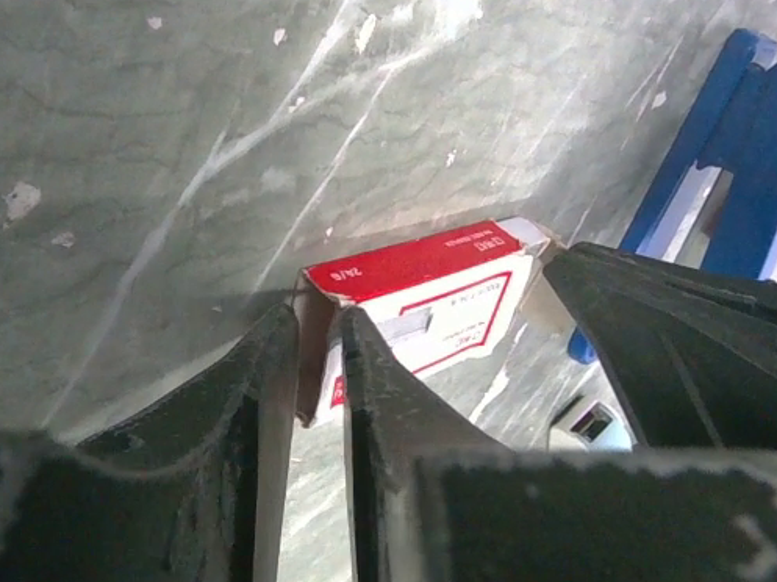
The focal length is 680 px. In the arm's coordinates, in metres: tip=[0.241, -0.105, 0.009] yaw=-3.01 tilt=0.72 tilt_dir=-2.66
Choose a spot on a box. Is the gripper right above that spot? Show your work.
Box: at (436, 285)
Where the gripper would land: (316, 311)
Gap right in the picture ≈ 0.032 m
Gap up in the picture ≈ -0.006 m (measured parallel to the ground, though from here the point appears above the landing spot)
Picture right, in the arm's axes = (cos(yaw), sin(yaw)) = (cos(-3.01), sin(-3.01)) = (-0.991, -0.131)
Picture up, in the arm's axes = (-sin(yaw), cos(yaw)) = (0.131, -0.991)
Move = gap right · picture right + gap up · picture up = 0.032 · (-0.991, -0.131) + (-0.006) · (0.131, -0.991) = (-0.032, 0.002) m
New position = tip + move = (0.241, -0.105) + (-0.032, 0.002) = (0.209, -0.103) m
Length of the move = √((-0.032)² + 0.002²) = 0.032 m
Lined up (within 0.02 m)? 0.032 ≥ 0.02, so no
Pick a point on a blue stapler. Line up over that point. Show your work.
Blue stapler: at (713, 218)
Where the gripper would land: (316, 311)
Gap right in the picture ≈ 0.183 m
Gap up in the picture ≈ -0.050 m (measured parallel to the ground, though from here the point appears above the landing spot)
Picture right, in the arm's axes = (cos(yaw), sin(yaw)) = (cos(-3.01), sin(-3.01)) = (-0.991, -0.131)
Picture up, in the arm's axes = (-sin(yaw), cos(yaw)) = (0.131, -0.991)
Move = gap right · picture right + gap up · picture up = 0.183 · (-0.991, -0.131) + (-0.050) · (0.131, -0.991) = (-0.188, 0.026) m
New position = tip + move = (0.241, -0.105) + (-0.188, 0.026) = (0.053, -0.079) m
Length of the move = √((-0.188)² + 0.026²) = 0.190 m
Lined up already (within 0.02 m)? 0.190 ≥ 0.02, so no
